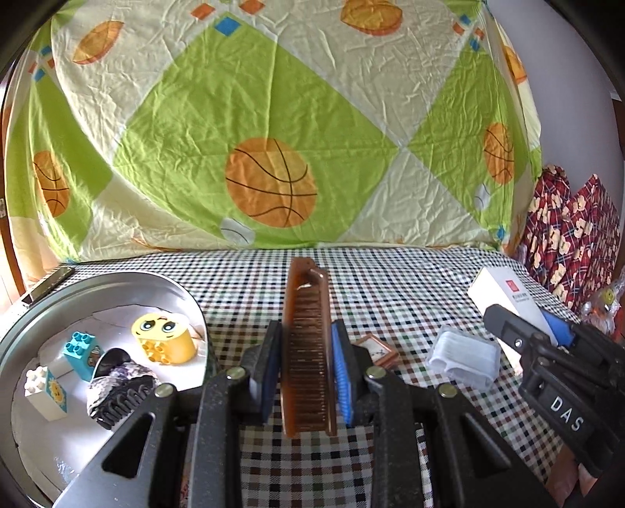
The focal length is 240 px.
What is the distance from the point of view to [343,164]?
38.3 centimetres

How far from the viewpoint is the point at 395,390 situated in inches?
2.69

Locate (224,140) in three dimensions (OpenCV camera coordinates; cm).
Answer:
(-13.1, -20.5, 33.3)

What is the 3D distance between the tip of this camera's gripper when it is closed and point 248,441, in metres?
0.101

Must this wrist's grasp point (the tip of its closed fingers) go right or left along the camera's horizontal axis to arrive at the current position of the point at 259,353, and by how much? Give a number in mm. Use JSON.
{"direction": "left", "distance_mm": 18}

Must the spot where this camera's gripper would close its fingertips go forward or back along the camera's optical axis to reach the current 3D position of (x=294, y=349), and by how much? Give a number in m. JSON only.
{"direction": "back", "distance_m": 0.019}

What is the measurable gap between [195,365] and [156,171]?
33.6 centimetres

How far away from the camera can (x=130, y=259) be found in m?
0.403

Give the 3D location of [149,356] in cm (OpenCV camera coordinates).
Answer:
(-14.7, 8.4, 17.8)

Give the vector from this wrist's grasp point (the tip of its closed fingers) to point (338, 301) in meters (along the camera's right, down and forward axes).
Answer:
(0.044, 0.011, 0.180)

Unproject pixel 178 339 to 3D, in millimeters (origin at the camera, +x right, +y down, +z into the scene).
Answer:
(-110, 63, 180)

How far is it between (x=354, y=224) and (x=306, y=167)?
0.141m

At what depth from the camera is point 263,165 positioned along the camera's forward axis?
0.364m

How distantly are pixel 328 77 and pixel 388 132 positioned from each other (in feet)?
0.477

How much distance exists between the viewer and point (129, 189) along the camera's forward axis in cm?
34.7

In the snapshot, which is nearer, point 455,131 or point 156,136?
point 156,136

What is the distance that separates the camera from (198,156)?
337 millimetres

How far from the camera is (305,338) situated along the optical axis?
114mm

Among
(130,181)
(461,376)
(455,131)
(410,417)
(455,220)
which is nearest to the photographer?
(410,417)

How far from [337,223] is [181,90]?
1.232 ft

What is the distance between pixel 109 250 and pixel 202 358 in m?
0.385

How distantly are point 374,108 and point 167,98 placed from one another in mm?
358

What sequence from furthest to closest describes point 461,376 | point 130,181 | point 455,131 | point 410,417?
point 455,131 → point 130,181 → point 461,376 → point 410,417

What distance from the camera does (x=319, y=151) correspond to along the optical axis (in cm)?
36.7

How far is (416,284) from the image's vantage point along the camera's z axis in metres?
0.354

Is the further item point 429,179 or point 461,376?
point 429,179

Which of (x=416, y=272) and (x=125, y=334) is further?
(x=416, y=272)
